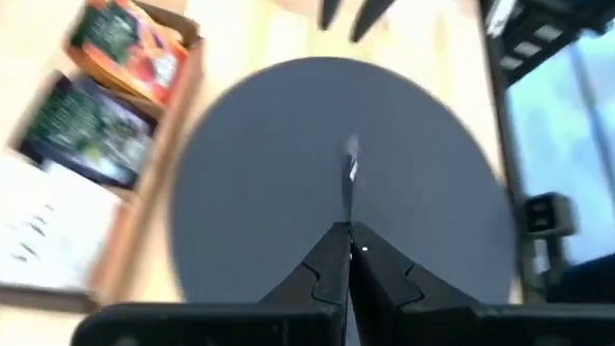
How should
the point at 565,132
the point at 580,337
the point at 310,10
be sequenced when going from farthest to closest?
the point at 565,132
the point at 310,10
the point at 580,337

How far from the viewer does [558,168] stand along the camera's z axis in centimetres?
168.6

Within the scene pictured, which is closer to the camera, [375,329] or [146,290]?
[375,329]

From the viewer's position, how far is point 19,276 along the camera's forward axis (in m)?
0.19

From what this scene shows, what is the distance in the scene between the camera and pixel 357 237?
0.09 meters

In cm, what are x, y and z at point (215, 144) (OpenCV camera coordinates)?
(-8.9, -2.8, 32.7)

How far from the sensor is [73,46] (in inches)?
9.93

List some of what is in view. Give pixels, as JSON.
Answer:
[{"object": "tea sachet", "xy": [351, 167]}]

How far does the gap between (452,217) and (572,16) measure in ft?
1.72

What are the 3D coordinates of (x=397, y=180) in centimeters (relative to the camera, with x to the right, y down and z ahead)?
(10.1, 0.8, 37.1)

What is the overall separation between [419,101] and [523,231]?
204mm

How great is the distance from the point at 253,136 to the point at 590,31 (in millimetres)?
700

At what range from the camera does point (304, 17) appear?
0.43 m

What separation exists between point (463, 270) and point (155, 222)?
311 millimetres

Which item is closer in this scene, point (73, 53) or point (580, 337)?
point (580, 337)

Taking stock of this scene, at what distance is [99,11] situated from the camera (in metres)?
0.26

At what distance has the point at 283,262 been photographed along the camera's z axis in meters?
0.30

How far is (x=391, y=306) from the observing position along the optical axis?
63 mm
